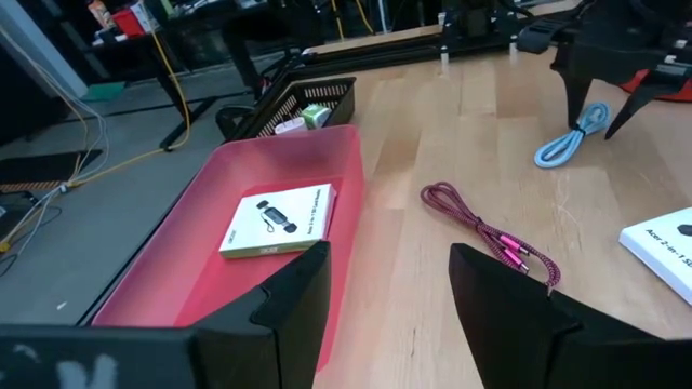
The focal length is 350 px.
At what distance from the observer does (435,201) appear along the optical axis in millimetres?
359

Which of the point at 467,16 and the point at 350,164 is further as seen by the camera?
the point at 467,16

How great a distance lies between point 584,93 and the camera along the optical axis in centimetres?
35.6

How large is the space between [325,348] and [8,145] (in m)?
4.89

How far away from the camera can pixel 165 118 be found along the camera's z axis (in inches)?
117.86

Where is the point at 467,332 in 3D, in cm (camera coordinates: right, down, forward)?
(3.1, 3.5, 9.1)

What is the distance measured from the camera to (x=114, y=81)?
3.72 metres

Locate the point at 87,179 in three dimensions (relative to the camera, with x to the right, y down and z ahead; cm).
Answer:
(-193.1, -13.4, 255.2)

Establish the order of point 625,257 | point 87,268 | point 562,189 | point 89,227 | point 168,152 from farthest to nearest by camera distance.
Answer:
point 168,152, point 89,227, point 87,268, point 562,189, point 625,257

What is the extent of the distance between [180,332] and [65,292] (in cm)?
221.8

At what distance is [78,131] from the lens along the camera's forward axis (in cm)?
337.4

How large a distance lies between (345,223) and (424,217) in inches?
3.47

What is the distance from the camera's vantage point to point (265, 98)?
632mm

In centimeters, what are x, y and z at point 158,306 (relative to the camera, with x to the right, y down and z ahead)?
(-17.8, 10.1, 32.4)

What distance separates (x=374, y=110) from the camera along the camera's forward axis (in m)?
0.54

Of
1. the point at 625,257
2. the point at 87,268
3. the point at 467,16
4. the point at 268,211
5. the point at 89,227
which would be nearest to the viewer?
the point at 625,257

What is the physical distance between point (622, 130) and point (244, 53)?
226.7cm

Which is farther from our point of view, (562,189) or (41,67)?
(41,67)

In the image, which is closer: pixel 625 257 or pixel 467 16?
pixel 625 257

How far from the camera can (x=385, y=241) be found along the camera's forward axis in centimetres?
34.5

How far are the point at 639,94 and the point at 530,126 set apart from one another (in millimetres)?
113

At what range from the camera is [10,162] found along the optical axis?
321.8 cm

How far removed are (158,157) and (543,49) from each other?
8.750 feet
